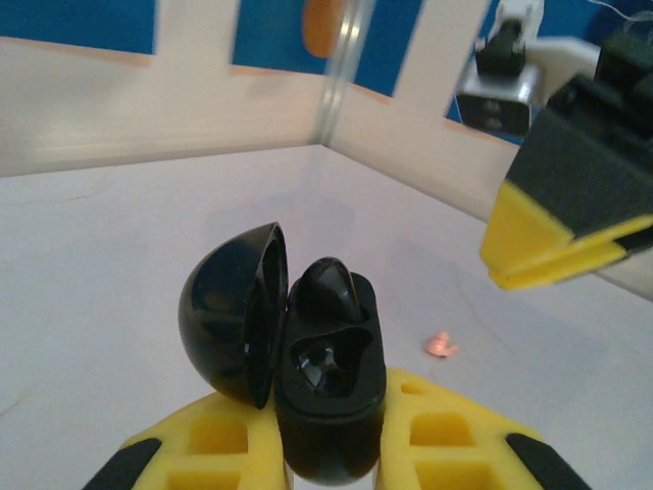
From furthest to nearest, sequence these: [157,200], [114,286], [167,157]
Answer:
[167,157] > [157,200] > [114,286]

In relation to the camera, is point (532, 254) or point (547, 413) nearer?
point (532, 254)

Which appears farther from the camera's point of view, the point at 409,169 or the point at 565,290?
the point at 409,169

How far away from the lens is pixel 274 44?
2.185 ft

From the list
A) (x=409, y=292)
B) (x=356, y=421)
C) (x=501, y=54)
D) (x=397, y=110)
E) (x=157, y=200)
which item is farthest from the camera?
(x=397, y=110)

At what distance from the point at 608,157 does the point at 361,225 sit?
39.2cm

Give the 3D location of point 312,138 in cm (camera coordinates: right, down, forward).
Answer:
(-3.1, -22.9, 86.6)

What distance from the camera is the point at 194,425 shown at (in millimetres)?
68

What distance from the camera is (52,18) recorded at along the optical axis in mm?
412

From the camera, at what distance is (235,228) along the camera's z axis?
44.0 cm

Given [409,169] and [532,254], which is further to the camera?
[409,169]

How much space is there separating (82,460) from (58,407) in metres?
0.037

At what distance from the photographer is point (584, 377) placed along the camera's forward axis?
1.209ft

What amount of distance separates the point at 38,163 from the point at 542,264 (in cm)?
52.6

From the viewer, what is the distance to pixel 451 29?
0.691 metres

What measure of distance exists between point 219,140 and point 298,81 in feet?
0.664

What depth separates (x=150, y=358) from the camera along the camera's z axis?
0.262 meters

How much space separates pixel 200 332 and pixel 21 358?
0.790 ft

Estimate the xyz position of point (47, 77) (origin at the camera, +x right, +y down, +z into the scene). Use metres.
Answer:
(-0.304, -0.182, 0.431)

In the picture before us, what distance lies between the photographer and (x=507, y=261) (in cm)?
17.4

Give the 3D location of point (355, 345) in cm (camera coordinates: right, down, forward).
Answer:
(0.6, 2.1, 8.4)

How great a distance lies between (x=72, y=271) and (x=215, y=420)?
1.003 ft

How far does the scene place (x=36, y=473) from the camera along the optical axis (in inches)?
7.42
